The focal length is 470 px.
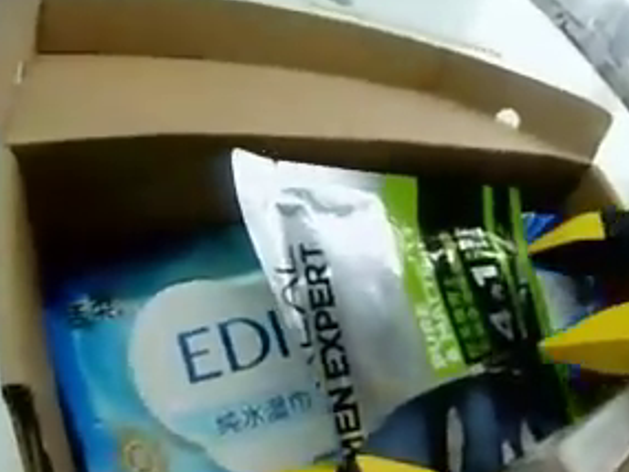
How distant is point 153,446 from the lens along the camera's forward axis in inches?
4.97

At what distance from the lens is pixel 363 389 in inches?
4.86

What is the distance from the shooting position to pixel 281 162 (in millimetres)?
142

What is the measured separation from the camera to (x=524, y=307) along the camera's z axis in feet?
0.594

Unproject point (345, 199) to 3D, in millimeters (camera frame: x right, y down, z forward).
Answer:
(10, -11, 146)

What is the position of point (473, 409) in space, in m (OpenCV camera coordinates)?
(0.056, 0.061, 0.150)

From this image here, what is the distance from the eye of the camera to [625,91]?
208.5 centimetres

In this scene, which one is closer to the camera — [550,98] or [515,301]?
[515,301]

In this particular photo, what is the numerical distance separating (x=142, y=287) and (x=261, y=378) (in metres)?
0.051

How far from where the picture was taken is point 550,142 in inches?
10.78

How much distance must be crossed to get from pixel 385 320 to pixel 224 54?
7.91 inches

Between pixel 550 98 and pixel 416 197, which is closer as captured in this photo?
pixel 416 197

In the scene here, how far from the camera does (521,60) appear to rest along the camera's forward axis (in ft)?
1.919

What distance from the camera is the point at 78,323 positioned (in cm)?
13.8

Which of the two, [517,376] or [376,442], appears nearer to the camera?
[376,442]

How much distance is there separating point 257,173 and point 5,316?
0.080 metres

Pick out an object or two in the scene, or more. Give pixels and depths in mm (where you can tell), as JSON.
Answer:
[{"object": "blue wipes pack", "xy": [179, 391], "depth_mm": 139}, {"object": "open shoe box", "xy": [292, 82]}, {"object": "silver-and-green pouch", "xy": [378, 292], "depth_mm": 140}]

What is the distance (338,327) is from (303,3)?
366mm
